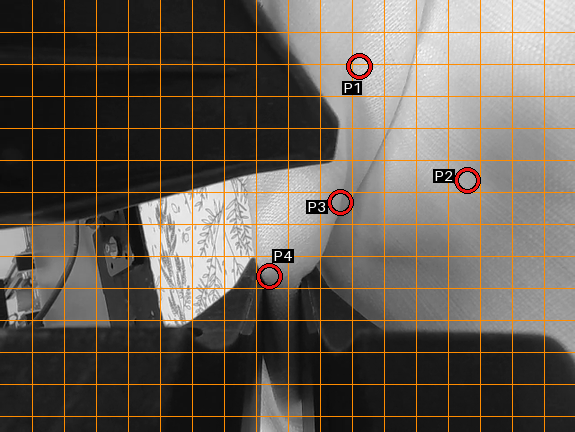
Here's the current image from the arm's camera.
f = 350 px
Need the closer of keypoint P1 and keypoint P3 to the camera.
keypoint P1
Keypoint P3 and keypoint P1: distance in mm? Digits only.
47
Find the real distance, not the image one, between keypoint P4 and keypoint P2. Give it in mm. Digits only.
68
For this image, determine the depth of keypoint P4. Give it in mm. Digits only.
116
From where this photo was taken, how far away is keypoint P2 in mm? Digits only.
106
